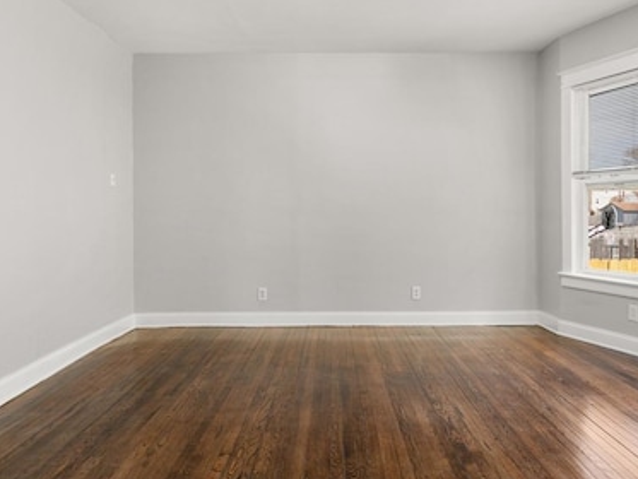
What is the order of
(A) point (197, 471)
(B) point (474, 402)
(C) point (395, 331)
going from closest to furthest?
1. (A) point (197, 471)
2. (B) point (474, 402)
3. (C) point (395, 331)

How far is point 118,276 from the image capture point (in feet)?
15.4

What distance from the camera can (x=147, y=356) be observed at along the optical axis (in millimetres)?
4011

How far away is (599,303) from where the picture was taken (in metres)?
4.08

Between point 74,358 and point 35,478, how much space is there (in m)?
1.83

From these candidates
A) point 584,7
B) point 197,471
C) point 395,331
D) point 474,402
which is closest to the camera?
point 197,471

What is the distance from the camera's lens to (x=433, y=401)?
296 cm

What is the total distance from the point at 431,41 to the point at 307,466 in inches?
149

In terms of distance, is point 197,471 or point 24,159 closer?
point 197,471

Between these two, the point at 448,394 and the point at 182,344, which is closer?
the point at 448,394

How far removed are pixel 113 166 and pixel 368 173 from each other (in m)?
2.41

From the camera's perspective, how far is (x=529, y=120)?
476 cm

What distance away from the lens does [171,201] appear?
495cm

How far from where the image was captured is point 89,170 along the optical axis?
4132 millimetres

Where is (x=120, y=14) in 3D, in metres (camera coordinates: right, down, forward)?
(-1.58, -1.81, 3.90)

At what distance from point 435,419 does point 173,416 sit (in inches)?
57.6

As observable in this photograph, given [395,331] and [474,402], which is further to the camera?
[395,331]

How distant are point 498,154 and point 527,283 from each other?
1331mm

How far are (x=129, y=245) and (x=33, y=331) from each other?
62.1 inches

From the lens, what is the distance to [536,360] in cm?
371

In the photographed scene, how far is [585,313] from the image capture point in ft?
13.8

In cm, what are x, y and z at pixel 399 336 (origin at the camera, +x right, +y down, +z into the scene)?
(75, 89, 451)

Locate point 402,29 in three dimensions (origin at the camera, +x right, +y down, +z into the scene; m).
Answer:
(0.74, -1.83, 4.14)
